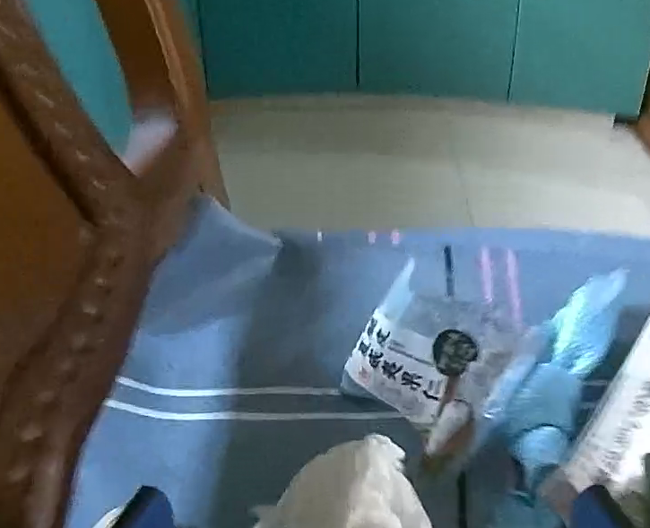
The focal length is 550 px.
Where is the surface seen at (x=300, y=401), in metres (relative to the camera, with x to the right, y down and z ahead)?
(-0.011, 0.061, 0.243)

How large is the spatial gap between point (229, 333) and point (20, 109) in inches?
6.31

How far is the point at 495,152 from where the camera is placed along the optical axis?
1.334m

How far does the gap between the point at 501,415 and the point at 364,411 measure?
0.064 m

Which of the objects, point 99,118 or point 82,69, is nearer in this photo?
point 82,69

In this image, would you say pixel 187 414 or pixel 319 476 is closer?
pixel 319 476

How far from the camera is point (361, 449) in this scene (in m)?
0.171

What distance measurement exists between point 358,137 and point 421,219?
0.383m

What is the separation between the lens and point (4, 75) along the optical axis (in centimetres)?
14.4

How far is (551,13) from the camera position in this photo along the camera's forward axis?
4.229 ft

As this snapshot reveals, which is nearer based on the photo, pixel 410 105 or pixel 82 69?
pixel 82 69

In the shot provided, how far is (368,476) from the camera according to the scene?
0.528 ft

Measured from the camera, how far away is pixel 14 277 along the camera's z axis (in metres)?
0.147

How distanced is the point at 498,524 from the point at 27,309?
17.9 cm

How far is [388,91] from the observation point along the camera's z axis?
1.491 meters

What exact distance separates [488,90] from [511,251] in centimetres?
130.5

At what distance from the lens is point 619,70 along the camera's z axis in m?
1.360

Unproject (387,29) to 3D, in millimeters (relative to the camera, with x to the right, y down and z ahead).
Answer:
(154, -631, 1373)

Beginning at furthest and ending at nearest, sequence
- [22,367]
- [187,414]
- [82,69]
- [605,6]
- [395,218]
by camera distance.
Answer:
[605,6]
[395,218]
[82,69]
[187,414]
[22,367]

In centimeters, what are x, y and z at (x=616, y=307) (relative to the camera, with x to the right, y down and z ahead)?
(13.5, 1.7, 23.1)

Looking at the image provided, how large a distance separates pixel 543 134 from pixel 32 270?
1.486 metres

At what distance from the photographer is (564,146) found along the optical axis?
1375 millimetres

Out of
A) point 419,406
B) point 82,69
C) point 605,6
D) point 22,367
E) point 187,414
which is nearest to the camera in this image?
point 22,367
